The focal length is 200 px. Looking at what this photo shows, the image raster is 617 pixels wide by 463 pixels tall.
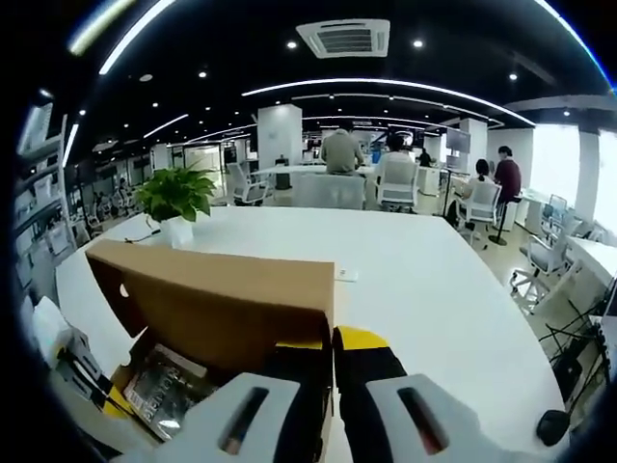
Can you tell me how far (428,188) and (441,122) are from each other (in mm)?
3027

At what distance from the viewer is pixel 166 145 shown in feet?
15.271

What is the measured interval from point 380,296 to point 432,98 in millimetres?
5707

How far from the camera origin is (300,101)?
4.798m

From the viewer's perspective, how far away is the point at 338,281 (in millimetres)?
508

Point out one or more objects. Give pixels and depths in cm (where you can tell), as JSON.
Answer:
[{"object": "white table", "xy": [424, 280], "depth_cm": 49.2}, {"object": "raised brown lid", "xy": [222, 299]}, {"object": "potted green plant", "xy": [175, 198], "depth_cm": 59.3}]

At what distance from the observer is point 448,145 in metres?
2.647

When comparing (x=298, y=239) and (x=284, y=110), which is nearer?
(x=298, y=239)

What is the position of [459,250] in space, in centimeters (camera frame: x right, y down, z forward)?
(49.9, 5.3, 63.6)

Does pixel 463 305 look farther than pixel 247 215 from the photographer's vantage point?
No

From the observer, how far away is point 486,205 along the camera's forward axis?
2193mm

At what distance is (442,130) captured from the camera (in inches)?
201.14

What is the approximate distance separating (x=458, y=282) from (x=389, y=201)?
6.626 ft

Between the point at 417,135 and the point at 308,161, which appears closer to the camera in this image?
the point at 417,135

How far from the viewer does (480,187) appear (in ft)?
6.912

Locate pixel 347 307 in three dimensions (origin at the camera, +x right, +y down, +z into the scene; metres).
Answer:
(0.049, 0.153, 0.418)

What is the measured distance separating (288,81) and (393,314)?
4283 mm

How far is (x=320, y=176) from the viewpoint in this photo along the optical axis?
1.313 meters
